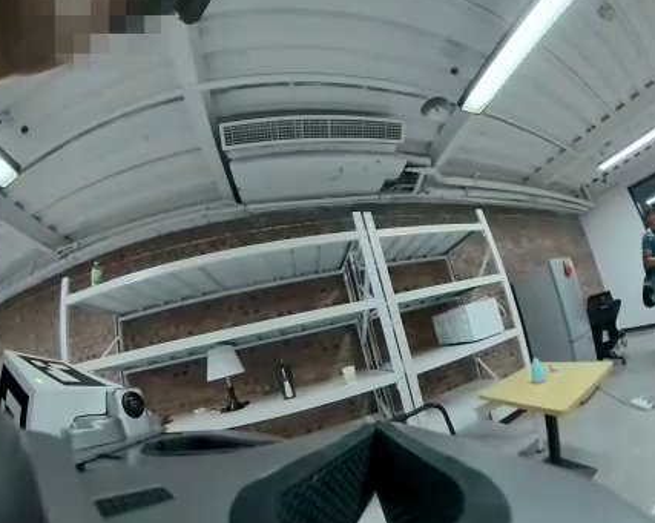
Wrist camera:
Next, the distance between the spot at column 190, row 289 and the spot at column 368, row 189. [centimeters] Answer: 170.5cm
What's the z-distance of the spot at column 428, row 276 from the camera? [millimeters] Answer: 2083mm
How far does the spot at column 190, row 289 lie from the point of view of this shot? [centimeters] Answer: 161.4cm
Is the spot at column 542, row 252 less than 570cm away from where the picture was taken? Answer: yes
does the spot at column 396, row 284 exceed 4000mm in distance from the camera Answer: no
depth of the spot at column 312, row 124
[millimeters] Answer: 1575mm
